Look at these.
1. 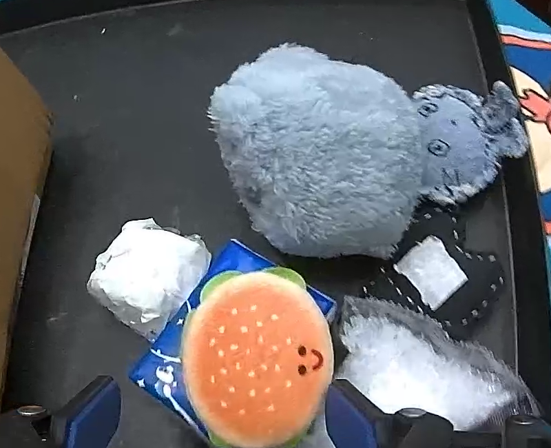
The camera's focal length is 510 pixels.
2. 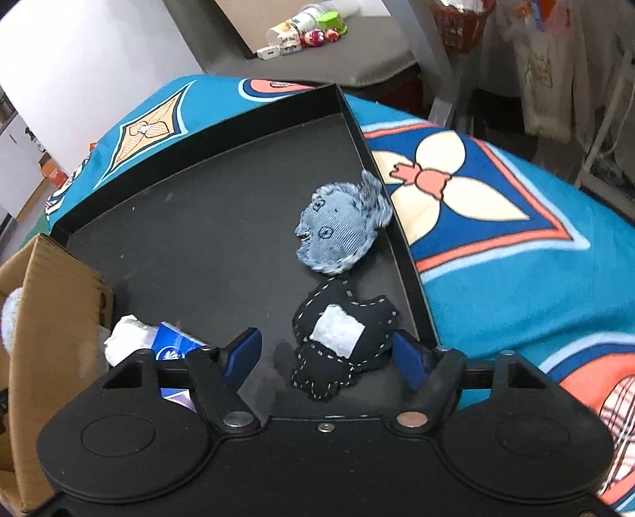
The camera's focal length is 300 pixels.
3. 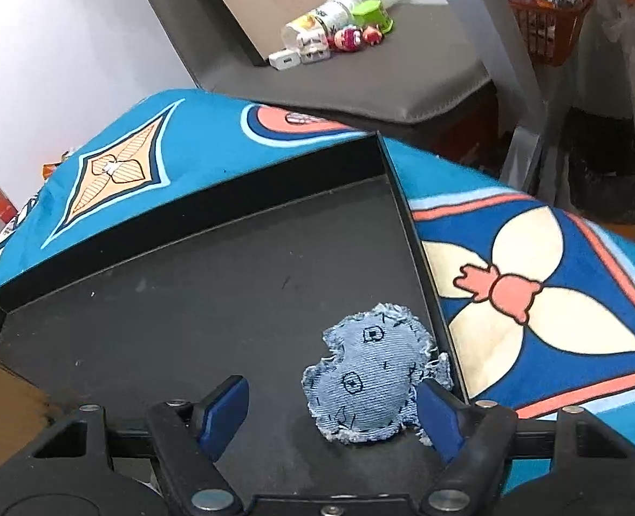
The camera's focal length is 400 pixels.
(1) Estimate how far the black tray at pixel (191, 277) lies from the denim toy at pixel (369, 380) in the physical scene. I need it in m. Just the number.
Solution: 0.146
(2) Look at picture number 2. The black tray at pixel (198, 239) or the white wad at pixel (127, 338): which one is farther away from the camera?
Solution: black tray
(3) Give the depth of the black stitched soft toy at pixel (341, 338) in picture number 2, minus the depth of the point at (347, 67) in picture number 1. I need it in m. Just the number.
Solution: -0.038
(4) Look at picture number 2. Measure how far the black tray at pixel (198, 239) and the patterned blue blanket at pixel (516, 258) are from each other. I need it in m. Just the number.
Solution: 0.229
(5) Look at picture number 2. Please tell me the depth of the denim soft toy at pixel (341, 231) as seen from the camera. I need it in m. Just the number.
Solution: 0.171
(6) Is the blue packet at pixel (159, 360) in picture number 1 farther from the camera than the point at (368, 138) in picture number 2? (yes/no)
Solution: No.
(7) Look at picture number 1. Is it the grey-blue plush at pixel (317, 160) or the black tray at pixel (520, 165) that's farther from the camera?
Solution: black tray
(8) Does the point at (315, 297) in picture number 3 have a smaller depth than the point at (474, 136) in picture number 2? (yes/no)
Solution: Yes.
